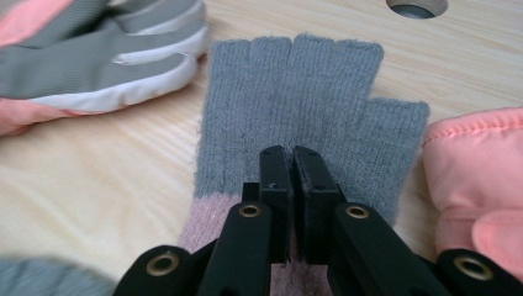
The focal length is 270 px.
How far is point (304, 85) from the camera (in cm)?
13.4
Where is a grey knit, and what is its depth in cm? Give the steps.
Pixel: (289, 90)
Endpoints: (205, 109), (420, 138)
Apparent size = √((420 - 205)² + (138 - 109)²) = 217 px
True size ≈ 10.6 cm
Distance = focal length × true size / apparent size = 270 × 10.6 / 217 = 13.2 cm
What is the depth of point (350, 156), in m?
0.118
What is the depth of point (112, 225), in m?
0.152
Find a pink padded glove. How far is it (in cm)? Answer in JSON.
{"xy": [473, 152], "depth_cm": 11.7}
